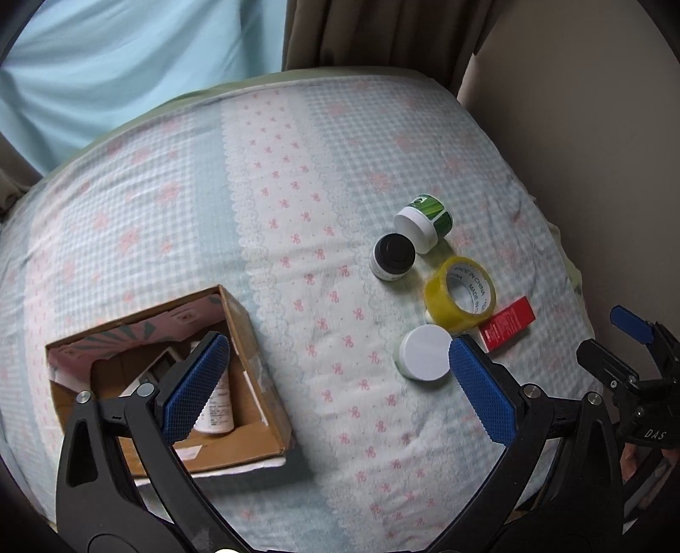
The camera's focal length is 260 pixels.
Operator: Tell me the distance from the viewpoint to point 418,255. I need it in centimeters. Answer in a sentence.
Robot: The z-distance from the camera to point 418,255 is 36.7 cm.
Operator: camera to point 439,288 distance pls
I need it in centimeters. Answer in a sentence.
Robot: The camera sees point 439,288 at a depth of 30.8 cm.
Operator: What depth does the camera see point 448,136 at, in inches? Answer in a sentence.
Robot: The z-distance from the camera to point 448,136 is 19.0 in.
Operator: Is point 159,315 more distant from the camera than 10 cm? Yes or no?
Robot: Yes.
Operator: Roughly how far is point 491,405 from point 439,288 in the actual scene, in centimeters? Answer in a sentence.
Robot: The distance from point 491,405 to point 439,288 is 25.1 cm.
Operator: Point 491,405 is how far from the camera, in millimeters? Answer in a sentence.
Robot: Looking through the camera, point 491,405 is about 68 mm away.
